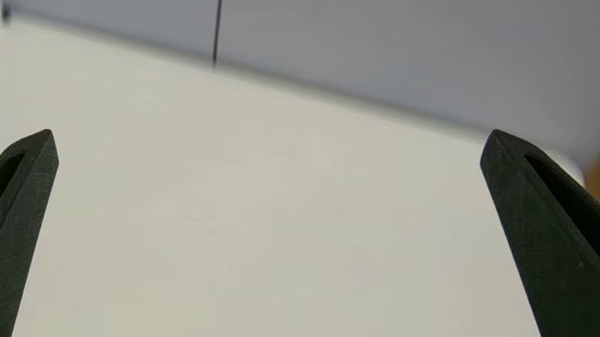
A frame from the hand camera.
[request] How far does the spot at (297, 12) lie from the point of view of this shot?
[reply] 538 mm
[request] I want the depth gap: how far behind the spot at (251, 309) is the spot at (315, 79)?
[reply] 150 mm
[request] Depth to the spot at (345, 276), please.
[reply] 489 mm
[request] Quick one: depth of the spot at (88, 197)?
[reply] 486 mm
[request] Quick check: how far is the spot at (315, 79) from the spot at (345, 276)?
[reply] 217 mm
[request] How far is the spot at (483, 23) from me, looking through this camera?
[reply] 517 mm
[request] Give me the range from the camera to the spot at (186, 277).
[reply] 453 mm
